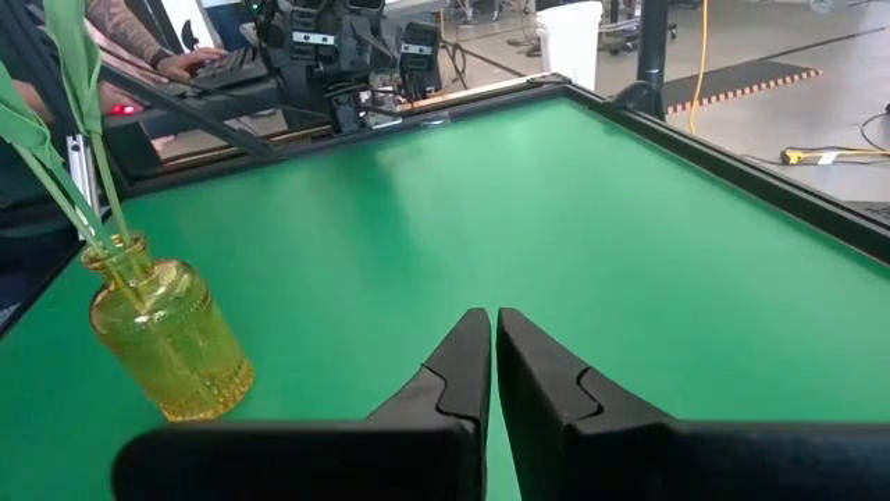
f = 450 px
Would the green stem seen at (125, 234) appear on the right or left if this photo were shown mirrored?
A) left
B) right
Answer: B
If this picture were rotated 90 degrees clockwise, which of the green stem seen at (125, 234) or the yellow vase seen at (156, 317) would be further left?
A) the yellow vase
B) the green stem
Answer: A
